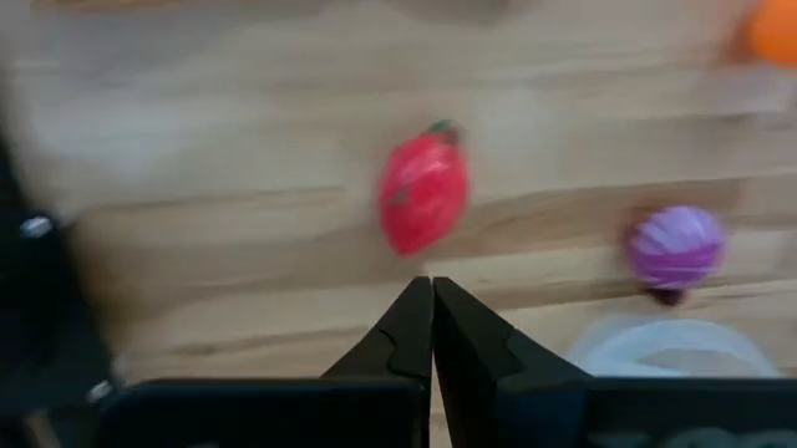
I'd like to know the width of the red toy fruit at (425, 178). Use m. Roughly is fine.
0.05
Need the farther of the magenta striped ball and the red toy fruit at (425, 178) from the camera.
magenta striped ball
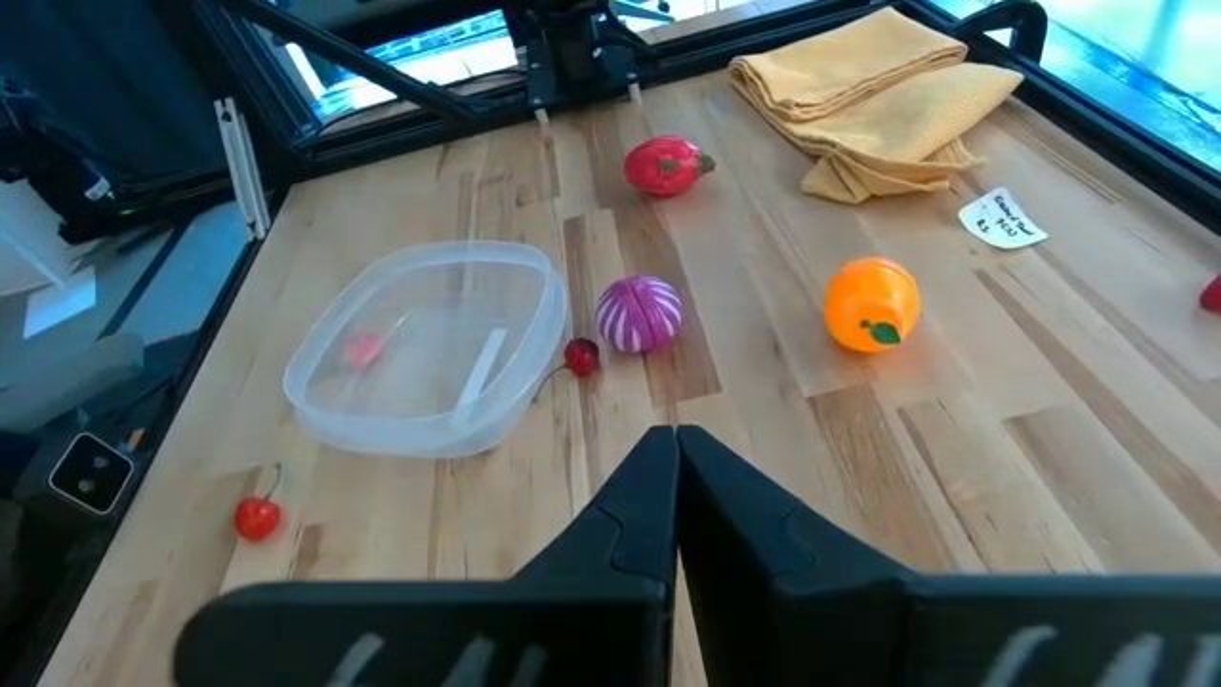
I'd like to know the width of the magenta striped fruit at (638, 315). Use m. Roughly is fine.
0.05
Need the farther of the red fruit at (668, 163) and the orange fruit at (870, 306) from the camera.
red fruit
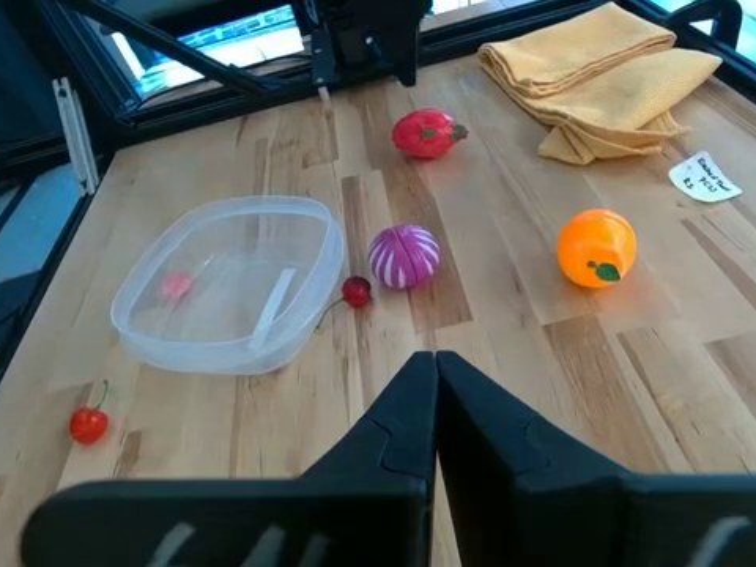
Need the farther of the small label card and the red fruit at (429, 131) from the camera.
red fruit
